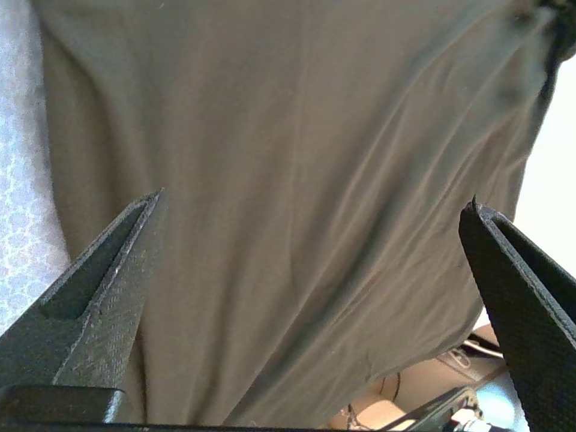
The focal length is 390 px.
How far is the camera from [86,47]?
0.158m

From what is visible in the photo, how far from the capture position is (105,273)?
82mm

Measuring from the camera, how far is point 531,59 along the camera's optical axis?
1.170 ft

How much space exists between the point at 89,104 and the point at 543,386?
18.1 cm

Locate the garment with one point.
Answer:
[291, 149]

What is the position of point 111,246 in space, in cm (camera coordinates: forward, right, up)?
(9.0, -4.1, -0.7)

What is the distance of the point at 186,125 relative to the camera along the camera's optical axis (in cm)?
19.7

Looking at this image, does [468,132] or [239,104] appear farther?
[468,132]

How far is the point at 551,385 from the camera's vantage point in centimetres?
7.3

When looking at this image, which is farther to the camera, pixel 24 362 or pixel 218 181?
pixel 218 181

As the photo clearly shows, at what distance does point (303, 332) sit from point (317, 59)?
19.3 cm

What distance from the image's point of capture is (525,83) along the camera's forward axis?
0.363m

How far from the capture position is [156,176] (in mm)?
192

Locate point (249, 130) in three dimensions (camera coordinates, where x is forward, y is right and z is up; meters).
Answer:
(0.223, -0.022, 0.049)

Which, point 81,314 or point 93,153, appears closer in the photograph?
point 81,314

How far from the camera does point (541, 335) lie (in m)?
0.075

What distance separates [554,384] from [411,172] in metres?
0.251

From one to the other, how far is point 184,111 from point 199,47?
0.032m
